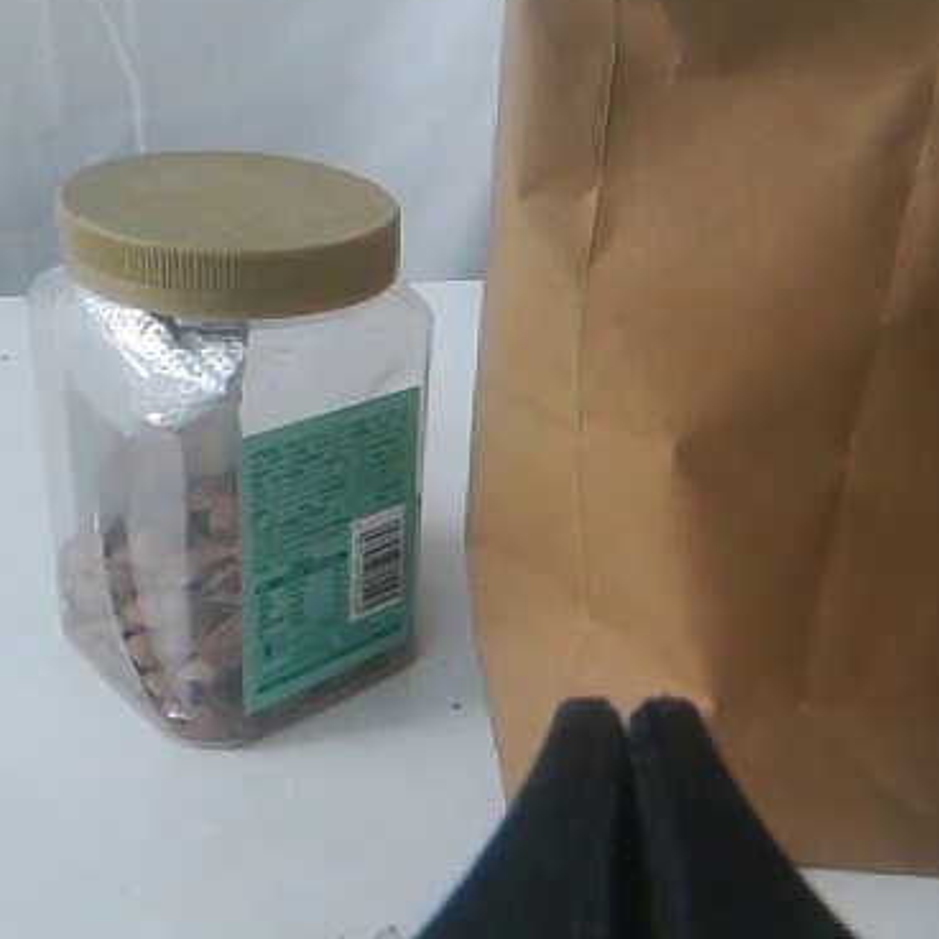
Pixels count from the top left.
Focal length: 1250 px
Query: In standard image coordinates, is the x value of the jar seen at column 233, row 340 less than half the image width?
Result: Yes.
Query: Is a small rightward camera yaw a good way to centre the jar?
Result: No.
